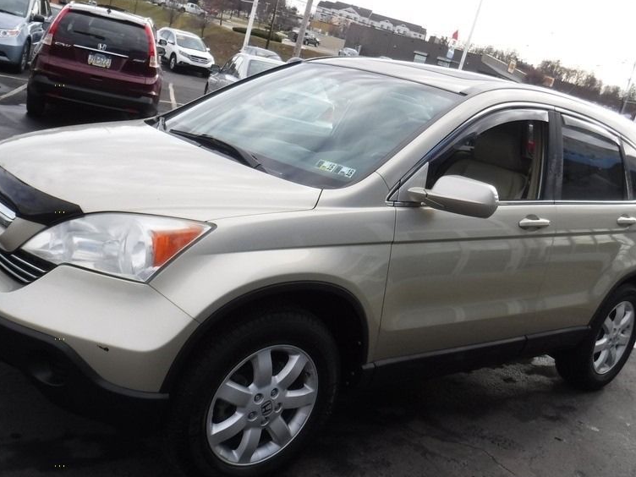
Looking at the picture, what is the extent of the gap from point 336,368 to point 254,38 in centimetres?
5855

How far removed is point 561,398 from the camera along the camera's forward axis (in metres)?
5.11

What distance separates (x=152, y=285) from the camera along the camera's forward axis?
2.71m

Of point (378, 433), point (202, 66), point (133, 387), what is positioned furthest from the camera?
point (202, 66)

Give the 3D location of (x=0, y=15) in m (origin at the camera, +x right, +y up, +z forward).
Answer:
(-6.05, 4.25, 14.70)

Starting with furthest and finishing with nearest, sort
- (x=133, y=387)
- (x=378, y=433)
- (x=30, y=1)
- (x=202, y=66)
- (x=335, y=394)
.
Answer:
(x=202, y=66), (x=30, y=1), (x=378, y=433), (x=335, y=394), (x=133, y=387)

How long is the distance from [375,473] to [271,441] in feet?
2.15

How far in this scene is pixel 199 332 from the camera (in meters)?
2.73

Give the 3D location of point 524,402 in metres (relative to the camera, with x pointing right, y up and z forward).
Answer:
(1.32, -1.05, 4.91)

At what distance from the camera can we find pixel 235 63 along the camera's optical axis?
15.3 meters

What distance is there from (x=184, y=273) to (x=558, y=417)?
118 inches

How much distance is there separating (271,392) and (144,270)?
29.5 inches

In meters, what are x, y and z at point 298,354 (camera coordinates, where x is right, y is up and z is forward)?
(-0.08, -0.47, 3.12)

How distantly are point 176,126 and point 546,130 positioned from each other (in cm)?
201

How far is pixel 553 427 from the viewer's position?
4.62m

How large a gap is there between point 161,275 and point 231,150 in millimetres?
1041

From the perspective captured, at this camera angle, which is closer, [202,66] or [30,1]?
[30,1]

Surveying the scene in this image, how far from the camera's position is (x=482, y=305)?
389 cm

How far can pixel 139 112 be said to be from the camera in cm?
1016

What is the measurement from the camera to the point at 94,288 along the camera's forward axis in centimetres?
272

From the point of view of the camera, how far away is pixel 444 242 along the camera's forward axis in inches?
139

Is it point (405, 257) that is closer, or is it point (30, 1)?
point (405, 257)

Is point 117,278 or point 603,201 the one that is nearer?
point 117,278
